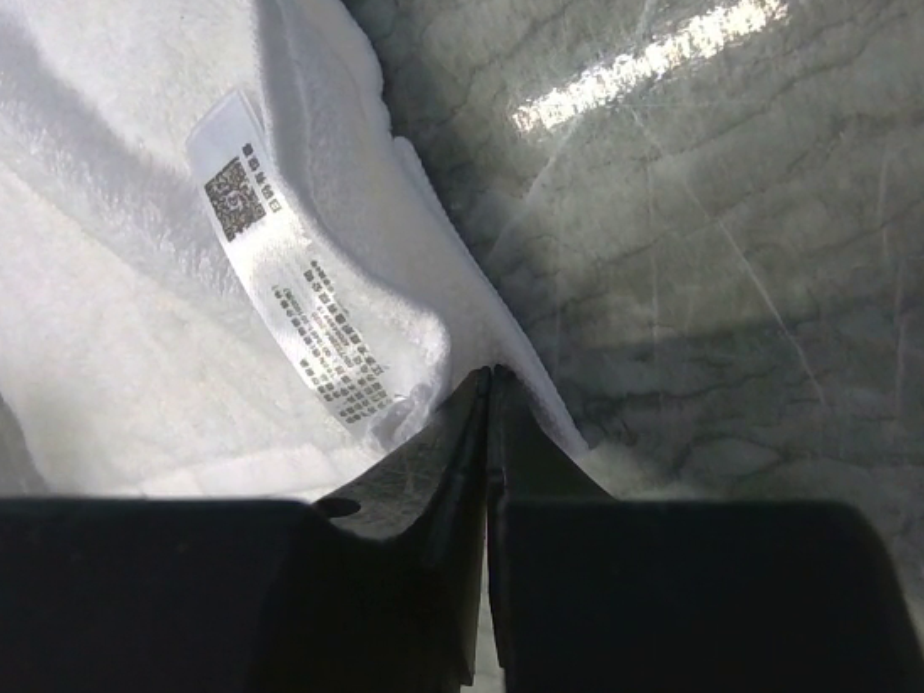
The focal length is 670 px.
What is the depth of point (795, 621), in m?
0.030
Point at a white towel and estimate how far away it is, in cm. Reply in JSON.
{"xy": [115, 22], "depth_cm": 16.8}
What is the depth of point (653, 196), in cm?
11.6
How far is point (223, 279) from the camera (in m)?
0.179
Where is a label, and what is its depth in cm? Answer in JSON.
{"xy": [272, 252], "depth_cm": 15.9}
